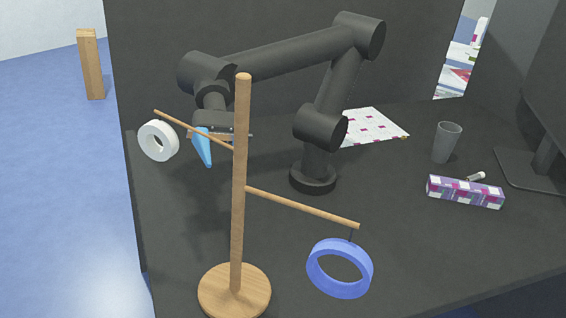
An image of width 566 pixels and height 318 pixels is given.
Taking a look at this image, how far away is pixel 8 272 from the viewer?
1.70 m

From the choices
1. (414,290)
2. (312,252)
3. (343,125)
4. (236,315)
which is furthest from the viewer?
(343,125)

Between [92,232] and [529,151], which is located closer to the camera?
[529,151]

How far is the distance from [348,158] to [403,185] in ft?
0.57

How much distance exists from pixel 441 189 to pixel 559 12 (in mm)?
657

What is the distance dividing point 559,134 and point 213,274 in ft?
3.08

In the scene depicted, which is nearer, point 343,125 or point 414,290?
point 414,290

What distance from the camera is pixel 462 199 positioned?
3.418 feet

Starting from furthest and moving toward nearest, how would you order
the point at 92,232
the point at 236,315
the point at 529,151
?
the point at 92,232, the point at 529,151, the point at 236,315

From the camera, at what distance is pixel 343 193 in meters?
1.04

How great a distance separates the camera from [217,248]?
0.84 meters

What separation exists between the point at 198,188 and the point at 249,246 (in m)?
0.23

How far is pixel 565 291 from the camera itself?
136.4cm

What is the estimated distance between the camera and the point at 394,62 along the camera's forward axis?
1649mm

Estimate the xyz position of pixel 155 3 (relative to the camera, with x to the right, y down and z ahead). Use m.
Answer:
(-0.372, -0.453, 1.206)

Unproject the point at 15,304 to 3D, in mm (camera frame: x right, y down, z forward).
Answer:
(-1018, 554, 1579)

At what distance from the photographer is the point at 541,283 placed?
144.0 centimetres

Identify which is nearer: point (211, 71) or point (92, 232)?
point (211, 71)

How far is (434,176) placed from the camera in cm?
106.5

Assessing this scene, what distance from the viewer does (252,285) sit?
0.76m

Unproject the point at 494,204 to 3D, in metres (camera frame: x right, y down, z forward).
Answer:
(0.525, 0.112, 1.030)

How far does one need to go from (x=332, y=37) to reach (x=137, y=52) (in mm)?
660

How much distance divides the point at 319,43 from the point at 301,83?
64.7cm
